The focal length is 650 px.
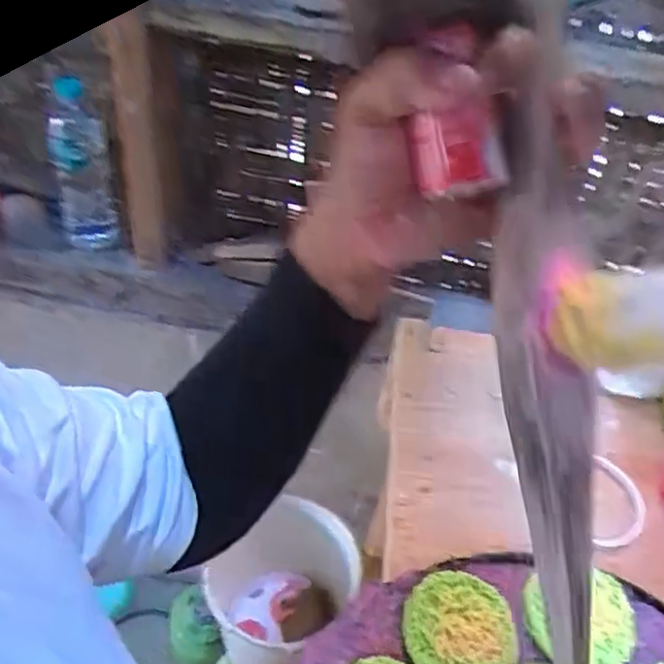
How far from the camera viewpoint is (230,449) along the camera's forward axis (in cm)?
39.8

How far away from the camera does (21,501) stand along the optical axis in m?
0.27

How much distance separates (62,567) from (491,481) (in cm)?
38.5

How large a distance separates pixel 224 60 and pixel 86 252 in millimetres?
340

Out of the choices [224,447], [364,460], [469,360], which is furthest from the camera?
[364,460]

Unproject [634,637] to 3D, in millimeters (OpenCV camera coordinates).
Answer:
(220, 222, 473)

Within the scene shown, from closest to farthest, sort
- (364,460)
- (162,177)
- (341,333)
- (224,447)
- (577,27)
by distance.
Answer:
(341,333), (224,447), (577,27), (162,177), (364,460)

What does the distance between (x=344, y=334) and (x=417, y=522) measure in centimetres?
26.7

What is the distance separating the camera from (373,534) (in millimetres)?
1112

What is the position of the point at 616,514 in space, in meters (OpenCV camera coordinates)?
(0.239, 0.154, 0.546)

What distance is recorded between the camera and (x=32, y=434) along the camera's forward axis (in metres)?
0.29

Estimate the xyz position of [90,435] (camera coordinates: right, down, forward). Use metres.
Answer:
(-0.121, 0.052, 0.327)

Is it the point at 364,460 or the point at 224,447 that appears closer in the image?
the point at 224,447

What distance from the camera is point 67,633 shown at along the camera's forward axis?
0.28 m

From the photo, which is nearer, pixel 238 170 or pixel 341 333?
pixel 341 333

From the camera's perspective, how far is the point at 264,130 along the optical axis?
88.9 cm

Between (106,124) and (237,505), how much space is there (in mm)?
638

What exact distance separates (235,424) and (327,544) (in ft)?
2.31

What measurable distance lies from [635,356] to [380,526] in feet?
2.96

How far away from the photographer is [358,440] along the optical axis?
3.244ft

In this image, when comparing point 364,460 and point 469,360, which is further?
point 364,460

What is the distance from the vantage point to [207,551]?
1.344ft

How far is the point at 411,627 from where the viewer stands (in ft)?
1.52
